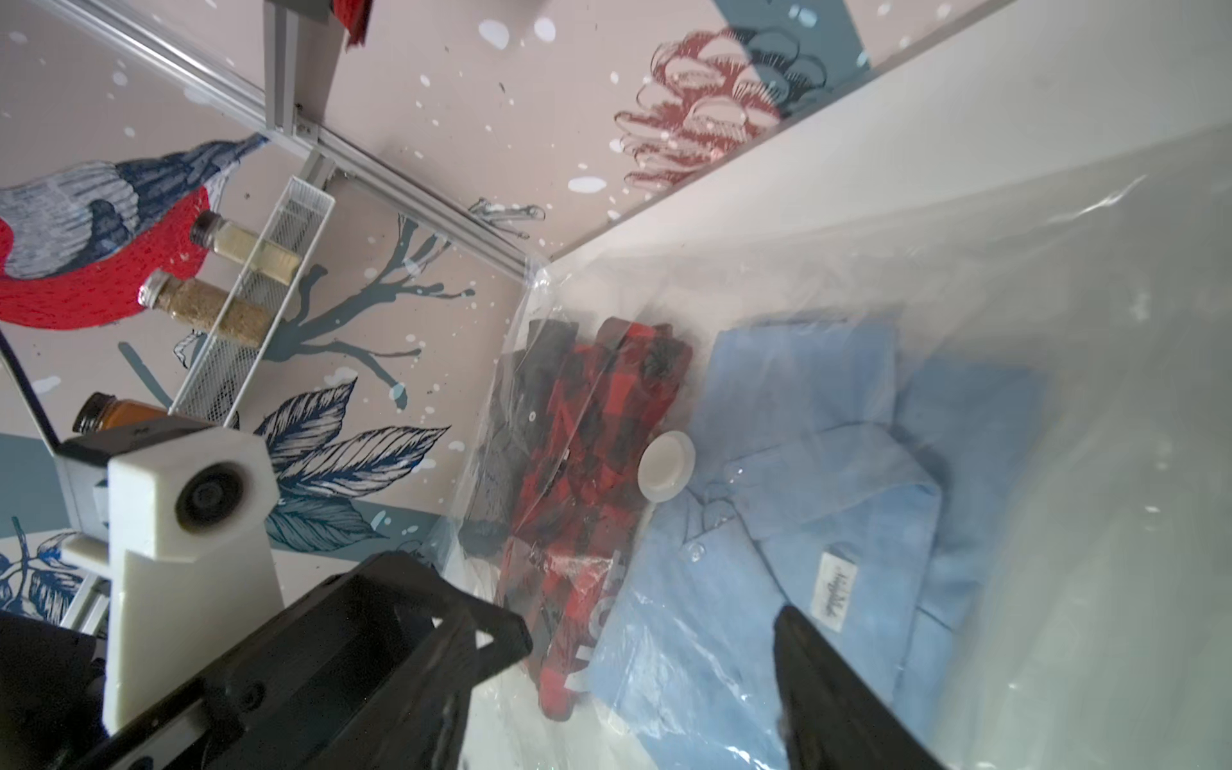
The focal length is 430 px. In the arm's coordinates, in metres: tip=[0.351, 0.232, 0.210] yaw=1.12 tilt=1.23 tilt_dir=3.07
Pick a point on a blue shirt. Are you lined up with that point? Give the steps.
Blue shirt: at (815, 517)
Spot straight below the gripper: (914, 671)
Offset right in the image: about -0.020 m
Offset up in the image: about 0.069 m
Image right, in the arm's axes = (cos(yaw), sin(yaw)) = (cos(1.12), sin(1.12)) = (0.436, 0.900)
Image up, in the arm's axes = (-sin(yaw), cos(yaw)) = (-0.900, 0.436)
Move = offset right * image right + offset up * image up = -0.020 * (0.436, 0.900) + 0.069 * (-0.900, 0.436) = (-0.071, 0.012) m
Goal = tip + move = (0.351, 0.232) + (-0.071, 0.012) = (0.280, 0.244) m
Length of the move = sqrt((-0.071)^2 + 0.012^2) = 0.072 m
Lined up (within 0.02 m)? 0.072 >= 0.02, so no
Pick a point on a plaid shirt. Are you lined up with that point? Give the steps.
Plaid shirt: at (622, 375)
Spot straight below the gripper: (914, 671)
Offset right in the image: about -0.167 m
Offset up in the image: about 0.232 m
Image right, in the arm's axes = (cos(yaw), sin(yaw)) = (cos(1.12), sin(1.12)) = (0.436, 0.900)
Image up, in the arm's axes = (-sin(yaw), cos(yaw)) = (-0.900, 0.436)
Move = offset right * image right + offset up * image up = -0.167 * (0.436, 0.900) + 0.232 * (-0.900, 0.436) = (-0.282, -0.049) m
Goal = tip + move = (0.351, 0.232) + (-0.282, -0.049) = (0.069, 0.183) m
Length of the move = sqrt((-0.282)^2 + (-0.049)^2) = 0.286 m
Lined up (within 0.02 m)? 0.286 >= 0.02, so no
